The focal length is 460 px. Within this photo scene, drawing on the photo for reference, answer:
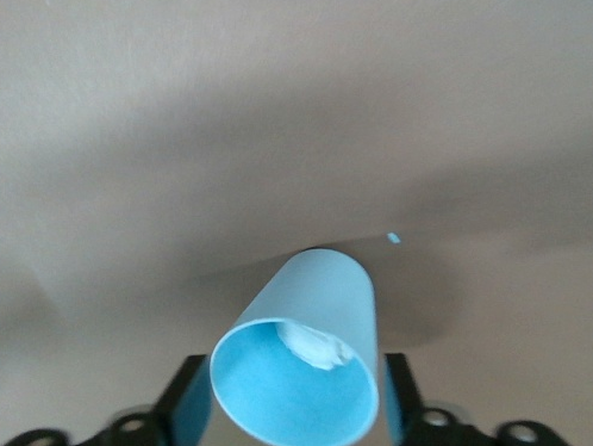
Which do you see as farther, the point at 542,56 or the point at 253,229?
the point at 253,229

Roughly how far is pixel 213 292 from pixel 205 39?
15.3 cm

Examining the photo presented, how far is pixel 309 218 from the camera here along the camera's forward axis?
10.32 inches

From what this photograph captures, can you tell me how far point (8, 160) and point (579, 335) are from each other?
14.22 inches

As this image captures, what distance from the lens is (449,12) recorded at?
0.662ft

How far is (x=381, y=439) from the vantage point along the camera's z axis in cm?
31.7

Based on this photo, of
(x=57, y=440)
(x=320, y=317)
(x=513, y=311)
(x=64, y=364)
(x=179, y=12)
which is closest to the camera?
(x=57, y=440)

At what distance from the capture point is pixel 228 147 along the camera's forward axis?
0.257 metres

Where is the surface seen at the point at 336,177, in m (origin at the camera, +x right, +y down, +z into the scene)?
(0.022, -0.025, 0.247)

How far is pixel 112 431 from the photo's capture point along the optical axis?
115mm

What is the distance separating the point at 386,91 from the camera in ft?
0.728

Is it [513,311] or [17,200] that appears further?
[17,200]

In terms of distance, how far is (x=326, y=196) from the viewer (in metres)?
0.253

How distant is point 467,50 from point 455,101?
0.079 feet

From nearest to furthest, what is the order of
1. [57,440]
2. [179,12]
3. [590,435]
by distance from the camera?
[57,440] → [179,12] → [590,435]

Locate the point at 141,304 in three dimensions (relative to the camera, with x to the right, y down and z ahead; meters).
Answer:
(-0.105, 0.055, 0.323)

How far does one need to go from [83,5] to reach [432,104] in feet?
0.622

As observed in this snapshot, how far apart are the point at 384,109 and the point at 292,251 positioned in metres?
0.099

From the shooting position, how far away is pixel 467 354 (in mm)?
274

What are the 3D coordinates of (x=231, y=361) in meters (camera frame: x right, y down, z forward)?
(-0.027, 0.059, 0.200)

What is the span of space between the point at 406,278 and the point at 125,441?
185 millimetres

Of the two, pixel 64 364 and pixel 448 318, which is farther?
pixel 64 364

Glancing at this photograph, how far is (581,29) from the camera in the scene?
0.625 ft
